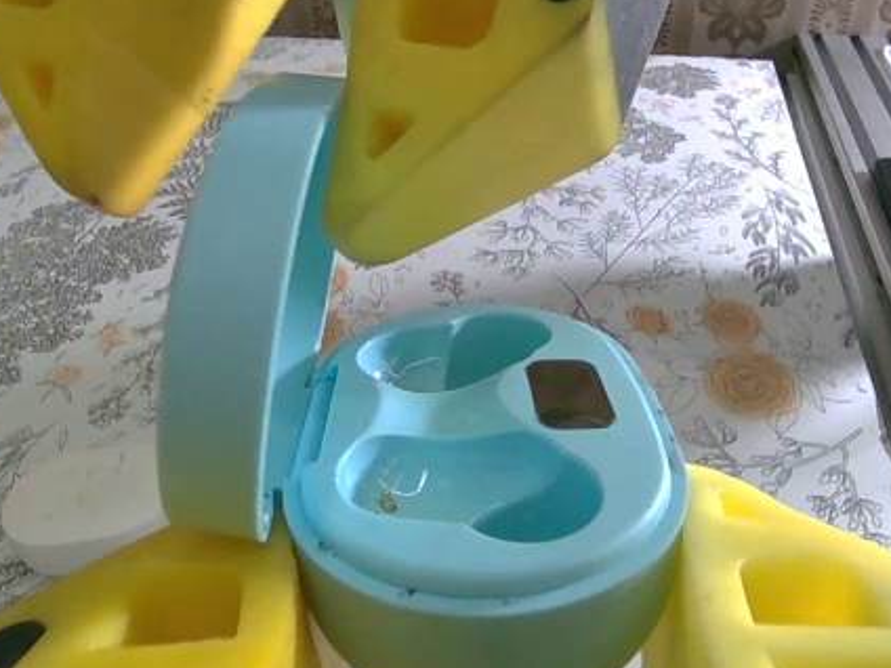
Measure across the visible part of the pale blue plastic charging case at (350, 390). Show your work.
Physical size ≈ 5.4 cm
Opposite edges: (185, 235), (631, 654)
Apparent size = √((631 − 185)² + (654 − 235)²) = 612 px
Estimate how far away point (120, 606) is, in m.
0.068
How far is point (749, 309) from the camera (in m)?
0.390
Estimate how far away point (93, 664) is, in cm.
6.1
